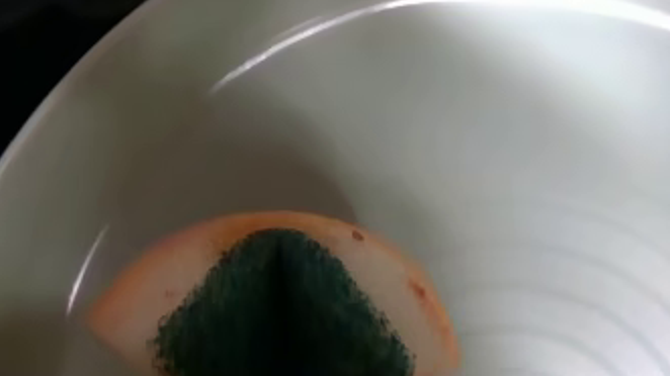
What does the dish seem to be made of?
It seems to be made of a smooth, glossy material like glazed ceramic or plastic.
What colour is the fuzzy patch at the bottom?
Dark green
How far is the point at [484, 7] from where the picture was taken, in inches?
4.7 inches
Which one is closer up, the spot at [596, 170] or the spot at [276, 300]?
the spot at [276, 300]
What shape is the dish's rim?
Round, curved
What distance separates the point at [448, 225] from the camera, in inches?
4.8 inches
